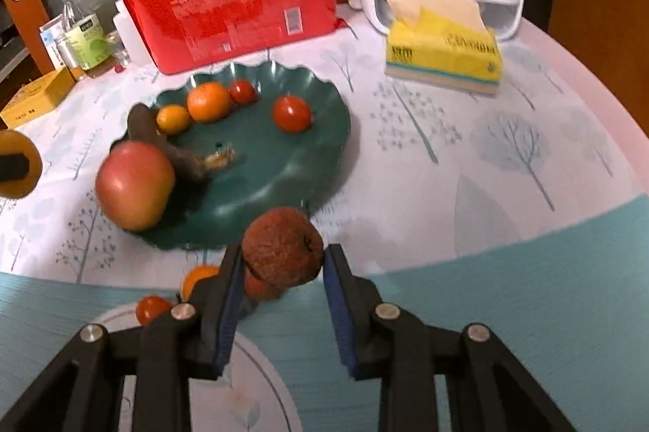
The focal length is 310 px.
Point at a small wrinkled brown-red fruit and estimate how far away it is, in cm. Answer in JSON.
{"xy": [283, 246], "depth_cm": 10.6}
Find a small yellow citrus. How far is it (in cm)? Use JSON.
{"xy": [174, 118], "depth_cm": 30.7}
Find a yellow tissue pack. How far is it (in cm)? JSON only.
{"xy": [442, 56], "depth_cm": 28.3}
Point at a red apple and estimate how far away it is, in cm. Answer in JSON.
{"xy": [136, 186], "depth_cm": 19.9}
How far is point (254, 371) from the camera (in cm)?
16.2
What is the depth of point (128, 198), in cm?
19.7
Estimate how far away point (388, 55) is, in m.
0.315
